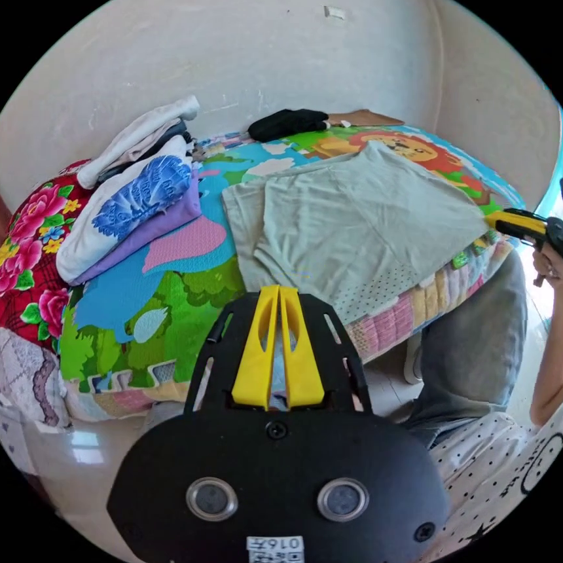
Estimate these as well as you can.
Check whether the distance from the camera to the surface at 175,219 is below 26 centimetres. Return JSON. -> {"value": false}
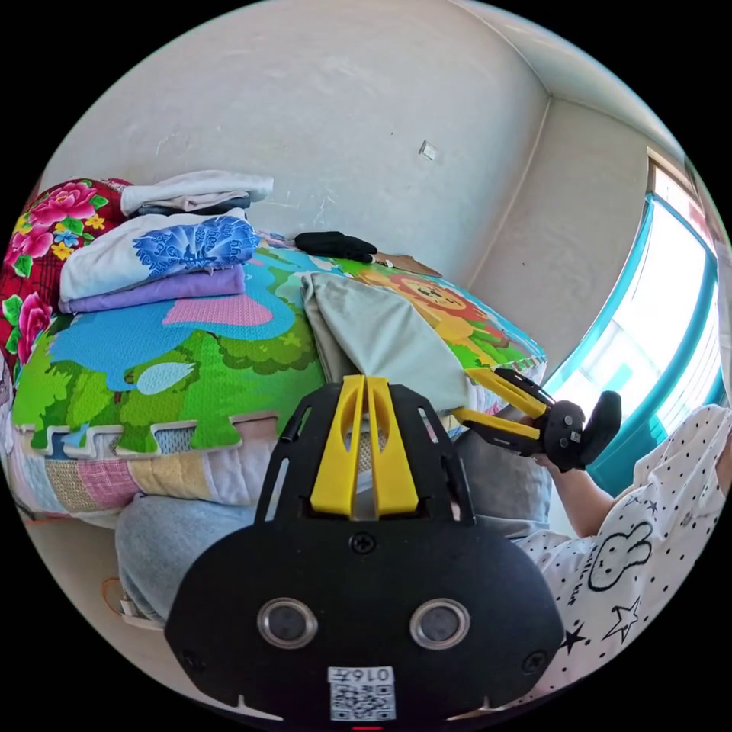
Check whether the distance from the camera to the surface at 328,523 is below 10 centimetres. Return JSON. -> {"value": true}
